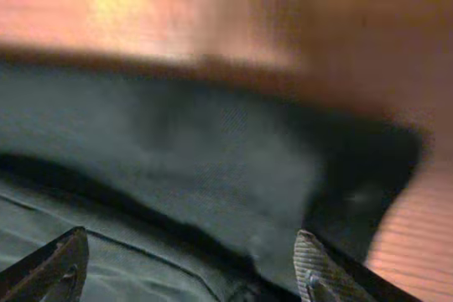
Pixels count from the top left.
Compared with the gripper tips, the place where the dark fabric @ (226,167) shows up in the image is higher.
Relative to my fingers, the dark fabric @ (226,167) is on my right.
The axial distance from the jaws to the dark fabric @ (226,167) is 0.03 meters.
